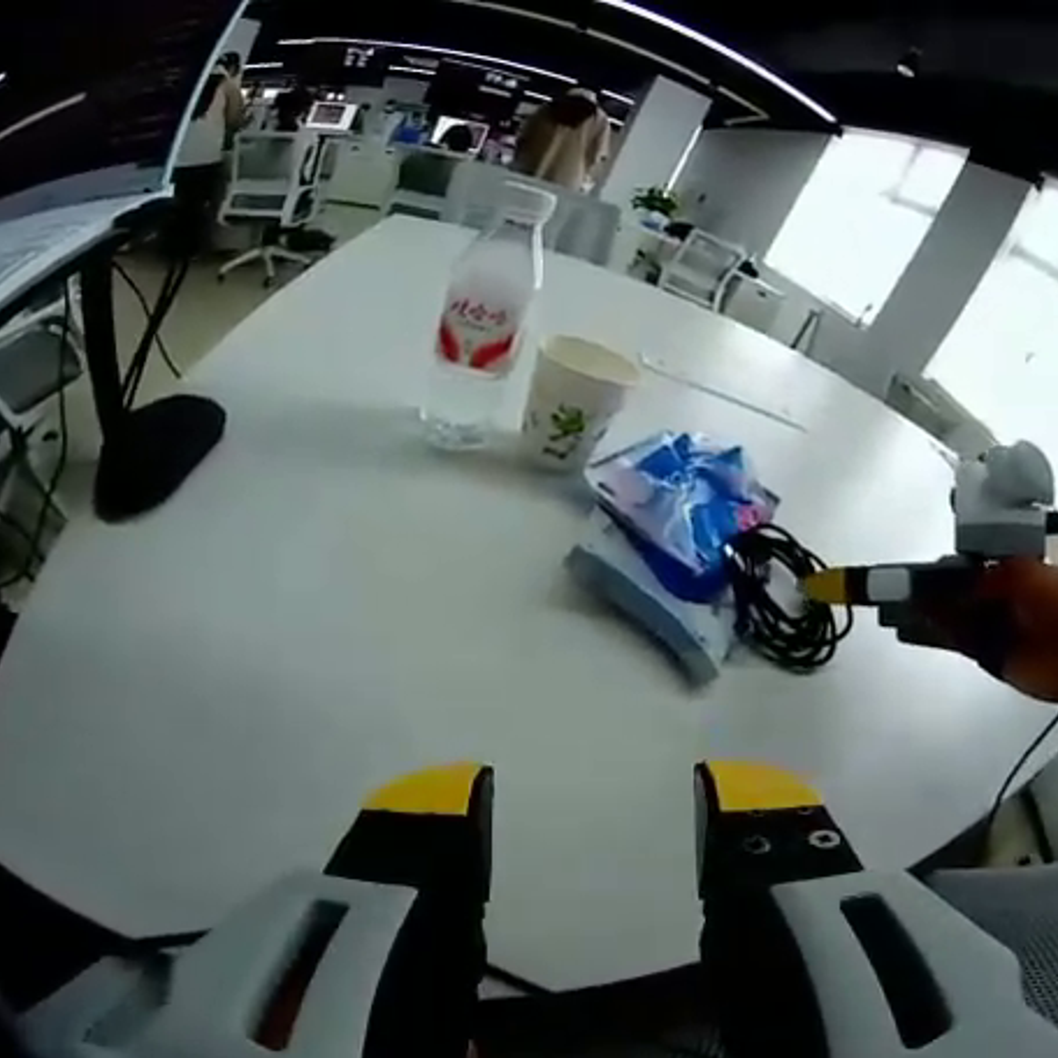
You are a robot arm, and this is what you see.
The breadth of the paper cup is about 2.2 inches.
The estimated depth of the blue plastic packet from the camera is 11.0 inches.
